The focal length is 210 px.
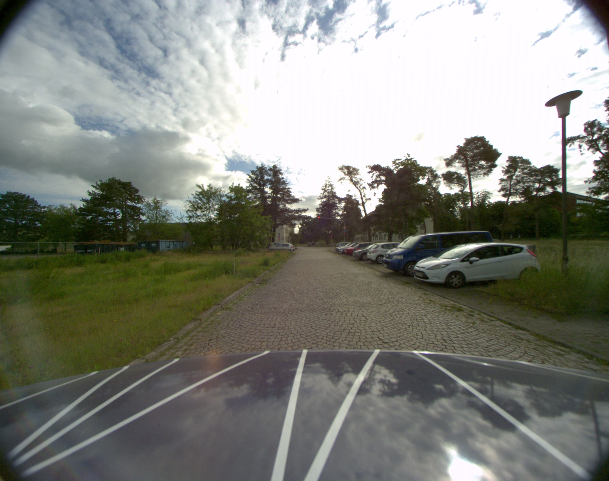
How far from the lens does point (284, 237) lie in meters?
72.7

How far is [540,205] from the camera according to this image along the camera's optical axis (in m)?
44.2

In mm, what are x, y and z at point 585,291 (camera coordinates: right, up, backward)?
(6398, -1104, -4890)

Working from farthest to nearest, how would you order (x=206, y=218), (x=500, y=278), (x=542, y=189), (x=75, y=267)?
(x=542, y=189)
(x=206, y=218)
(x=75, y=267)
(x=500, y=278)

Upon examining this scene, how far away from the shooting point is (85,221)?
5195 cm

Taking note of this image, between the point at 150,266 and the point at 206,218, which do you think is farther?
the point at 206,218

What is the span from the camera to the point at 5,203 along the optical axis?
54.8m

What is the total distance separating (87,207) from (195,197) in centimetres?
3753

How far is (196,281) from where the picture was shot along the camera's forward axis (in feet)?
26.2

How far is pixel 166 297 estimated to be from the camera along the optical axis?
634 centimetres

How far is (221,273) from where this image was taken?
920cm

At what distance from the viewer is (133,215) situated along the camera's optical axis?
52943mm

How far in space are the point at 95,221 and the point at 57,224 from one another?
17259mm

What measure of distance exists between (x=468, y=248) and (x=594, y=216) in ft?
345

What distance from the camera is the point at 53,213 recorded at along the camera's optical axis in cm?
5401

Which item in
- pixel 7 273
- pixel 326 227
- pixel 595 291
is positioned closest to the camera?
pixel 595 291

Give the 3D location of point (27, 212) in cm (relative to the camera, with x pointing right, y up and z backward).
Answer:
(-7245, 800, -5577)

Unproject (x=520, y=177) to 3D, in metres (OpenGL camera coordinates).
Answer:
(51.46, 15.78, -51.36)

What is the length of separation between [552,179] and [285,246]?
2427 inches

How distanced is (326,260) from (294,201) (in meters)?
35.9

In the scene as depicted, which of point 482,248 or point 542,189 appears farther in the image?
point 542,189

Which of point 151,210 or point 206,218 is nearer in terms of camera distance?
point 206,218

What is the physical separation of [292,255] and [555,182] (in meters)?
56.5
